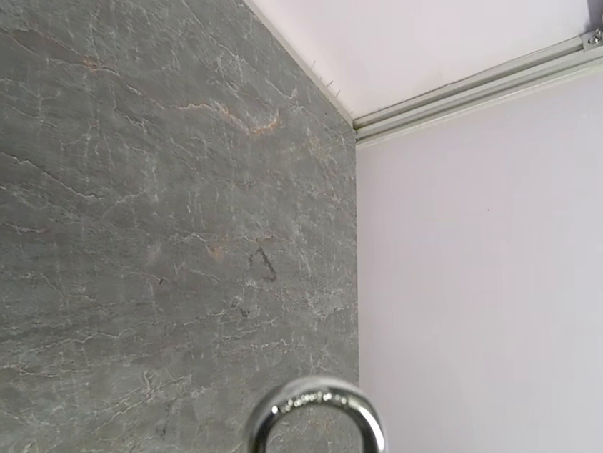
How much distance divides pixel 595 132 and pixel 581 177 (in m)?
0.063

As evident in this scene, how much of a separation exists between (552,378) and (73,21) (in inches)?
25.02

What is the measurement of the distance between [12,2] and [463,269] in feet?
1.966

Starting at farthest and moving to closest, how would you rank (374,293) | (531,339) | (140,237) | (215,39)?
(374,293)
(531,339)
(215,39)
(140,237)

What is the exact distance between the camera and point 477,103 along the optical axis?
0.773m

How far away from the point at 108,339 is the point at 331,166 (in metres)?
0.442

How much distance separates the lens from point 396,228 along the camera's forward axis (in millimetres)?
783

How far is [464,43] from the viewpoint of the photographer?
0.718 meters

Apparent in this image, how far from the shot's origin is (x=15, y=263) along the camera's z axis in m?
0.310

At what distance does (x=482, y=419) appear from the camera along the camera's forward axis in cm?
63.0

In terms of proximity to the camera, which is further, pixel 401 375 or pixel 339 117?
pixel 339 117

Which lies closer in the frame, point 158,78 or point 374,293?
point 158,78

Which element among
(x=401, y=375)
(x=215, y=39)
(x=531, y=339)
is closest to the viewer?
(x=215, y=39)

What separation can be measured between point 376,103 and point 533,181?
283 mm

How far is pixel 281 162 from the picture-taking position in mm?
606

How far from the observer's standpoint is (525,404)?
60.9 centimetres

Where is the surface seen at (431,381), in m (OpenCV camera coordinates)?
(0.190, 0.211, 0.679)

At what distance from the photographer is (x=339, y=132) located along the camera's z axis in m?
0.773

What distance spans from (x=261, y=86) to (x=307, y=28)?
0.149 meters

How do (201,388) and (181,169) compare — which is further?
(181,169)

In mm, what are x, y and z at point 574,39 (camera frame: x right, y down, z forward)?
(385, -242, 699)

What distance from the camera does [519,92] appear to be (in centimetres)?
74.3

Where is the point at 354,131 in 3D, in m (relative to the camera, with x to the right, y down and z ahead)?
(0.089, -0.145, 0.821)
